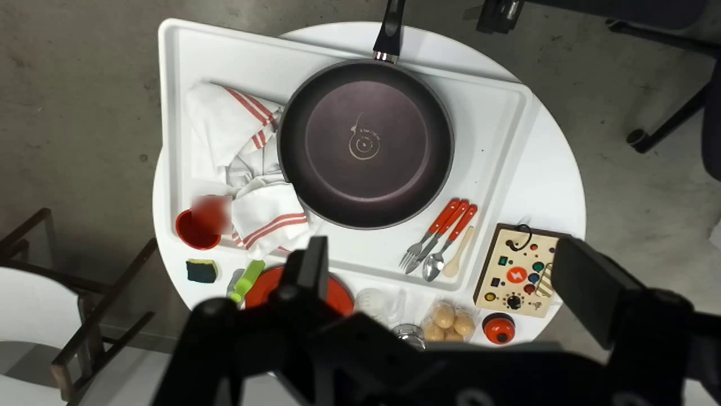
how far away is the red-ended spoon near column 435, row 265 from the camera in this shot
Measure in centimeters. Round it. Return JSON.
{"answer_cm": 87}
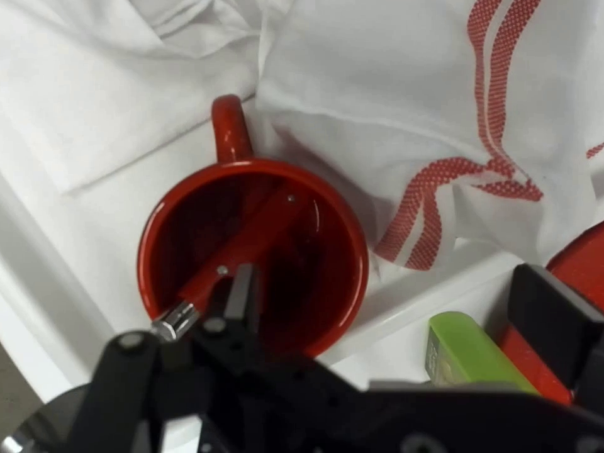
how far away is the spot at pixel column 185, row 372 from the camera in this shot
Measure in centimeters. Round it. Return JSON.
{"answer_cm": 11}
